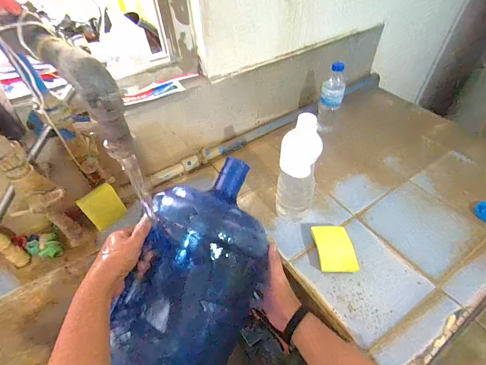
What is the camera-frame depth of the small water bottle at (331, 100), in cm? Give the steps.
Edges: (340, 60), (322, 132)
Physical size across the line of sight ≈ 21.0 cm
Size in the image = √((340 − 322)² + (132 − 60)²) = 74 px
Focal length ≈ 270 px
Distance from the camera = focal length × physical size ÷ size in the image = 270 × 21.0 ÷ 74 = 76.6 cm
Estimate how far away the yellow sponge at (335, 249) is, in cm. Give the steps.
Edges: (311, 227), (359, 269)
Physical size across the line of sight ≈ 13.1 cm
Size in the image = √((359 − 311)² + (269 − 227)²) = 64 px
Distance from the camera = focal length × physical size ÷ size in the image = 270 × 13.1 ÷ 64 = 55.3 cm
